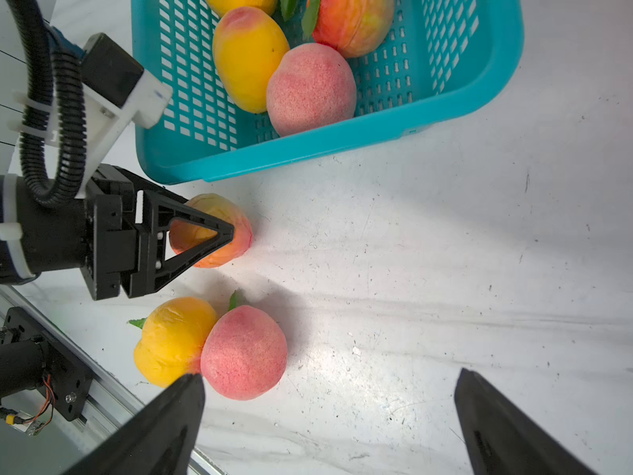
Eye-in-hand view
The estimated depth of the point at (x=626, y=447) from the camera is 18.1 cm.
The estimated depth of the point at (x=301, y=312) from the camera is 27.5 cm.
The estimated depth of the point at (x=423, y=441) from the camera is 22.7 cm.
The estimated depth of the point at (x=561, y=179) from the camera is 20.5 cm.
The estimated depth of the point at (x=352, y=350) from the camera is 25.4 cm.
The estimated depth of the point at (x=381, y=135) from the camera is 15.2 cm.
